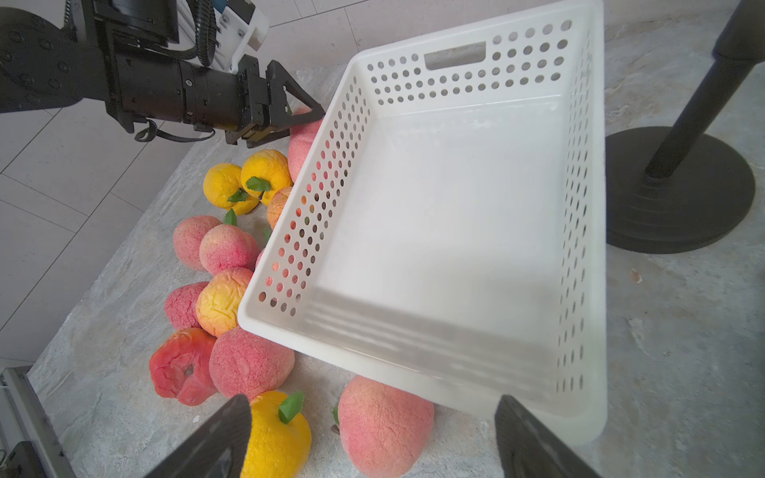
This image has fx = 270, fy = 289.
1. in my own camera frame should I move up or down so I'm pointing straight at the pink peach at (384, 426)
Down.
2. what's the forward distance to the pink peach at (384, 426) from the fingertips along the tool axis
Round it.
5 centimeters.
